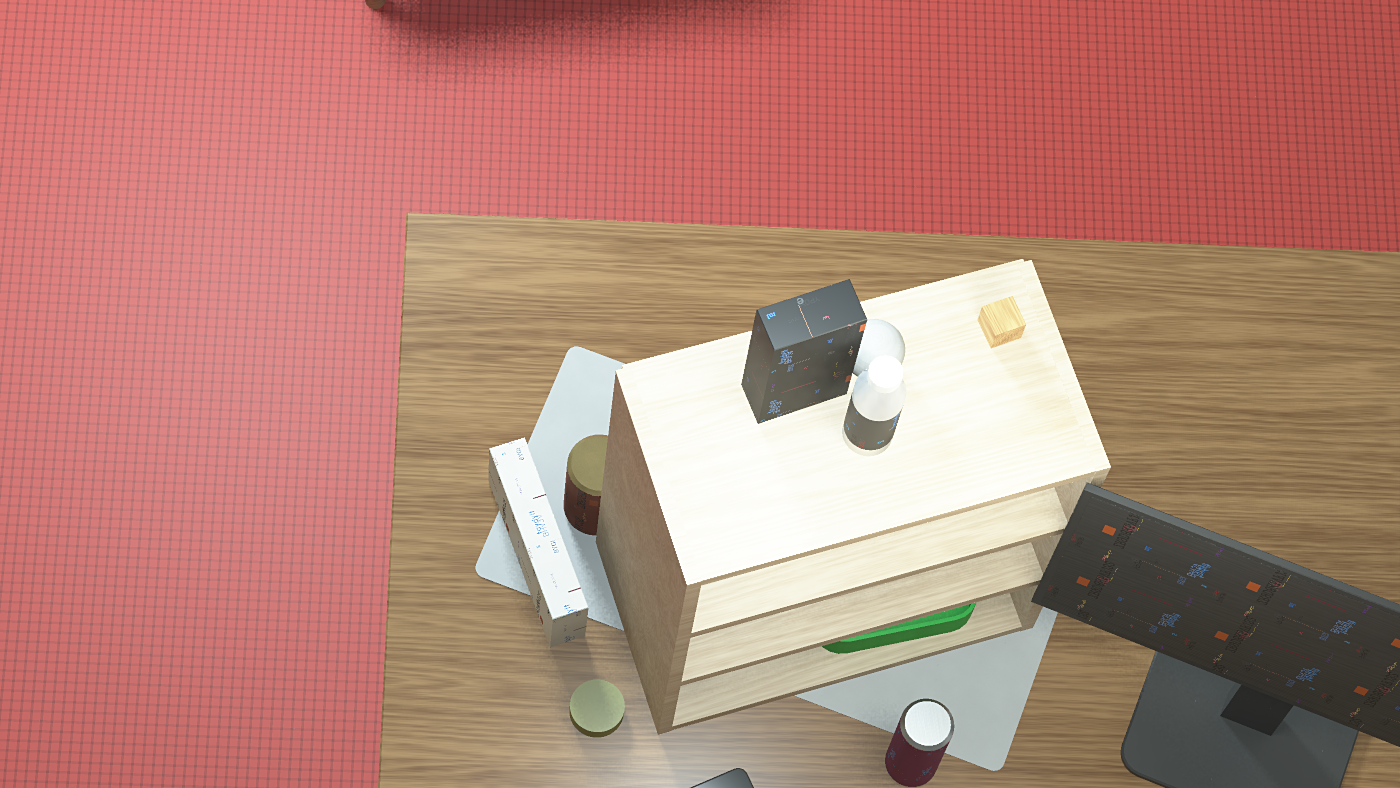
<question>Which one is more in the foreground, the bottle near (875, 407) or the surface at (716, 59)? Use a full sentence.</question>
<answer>In this photo, of the bottle near (875, 407) and the surface at (716, 59), the one closer to the camera is the bottle near (875, 407).</answer>
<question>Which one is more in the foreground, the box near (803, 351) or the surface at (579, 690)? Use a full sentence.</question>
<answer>In this photo, of the box near (803, 351) and the surface at (579, 690), the one closer to the camera is the box near (803, 351).</answer>
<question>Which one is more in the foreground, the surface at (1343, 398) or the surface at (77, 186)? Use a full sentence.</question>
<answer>In this photo, of the surface at (1343, 398) and the surface at (77, 186), the one closer to the camera is the surface at (1343, 398).</answer>
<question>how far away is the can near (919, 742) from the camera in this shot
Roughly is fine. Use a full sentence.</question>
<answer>The distance between the camera and the can near (919, 742) comes out to 338 centimeters.</answer>
